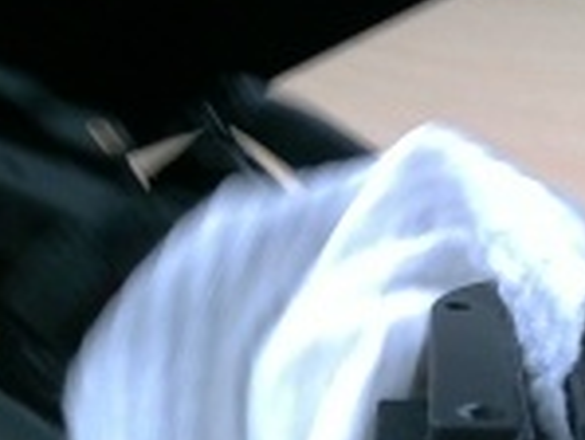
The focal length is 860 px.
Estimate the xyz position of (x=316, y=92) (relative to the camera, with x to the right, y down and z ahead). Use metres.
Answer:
(0.017, -0.079, 0.544)

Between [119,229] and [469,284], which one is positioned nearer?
[469,284]

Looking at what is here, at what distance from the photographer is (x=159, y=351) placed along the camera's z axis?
109mm

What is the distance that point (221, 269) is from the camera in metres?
0.12

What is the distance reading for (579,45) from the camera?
48.0 centimetres

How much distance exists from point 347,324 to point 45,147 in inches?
3.72

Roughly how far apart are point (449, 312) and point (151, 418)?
38 millimetres

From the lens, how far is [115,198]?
164 millimetres

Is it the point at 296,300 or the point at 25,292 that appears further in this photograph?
the point at 25,292

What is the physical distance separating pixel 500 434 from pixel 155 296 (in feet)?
0.18

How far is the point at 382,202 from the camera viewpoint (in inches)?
4.82

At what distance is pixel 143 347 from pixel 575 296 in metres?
0.05

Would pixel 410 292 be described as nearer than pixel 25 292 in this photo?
Yes

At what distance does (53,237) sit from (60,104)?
34 mm

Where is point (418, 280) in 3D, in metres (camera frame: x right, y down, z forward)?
(0.017, 0.008, 0.114)

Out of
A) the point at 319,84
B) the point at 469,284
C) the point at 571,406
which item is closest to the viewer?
the point at 571,406

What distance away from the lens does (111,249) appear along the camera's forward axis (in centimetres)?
15.6

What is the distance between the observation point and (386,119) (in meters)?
0.47

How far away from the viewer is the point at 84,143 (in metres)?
0.18

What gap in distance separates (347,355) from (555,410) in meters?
0.03

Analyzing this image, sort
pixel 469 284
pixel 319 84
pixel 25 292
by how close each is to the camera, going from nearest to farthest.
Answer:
pixel 469 284
pixel 25 292
pixel 319 84

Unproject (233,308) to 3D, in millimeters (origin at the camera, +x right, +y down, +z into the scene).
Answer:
(-7, 12, 115)

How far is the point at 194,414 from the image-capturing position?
108 millimetres
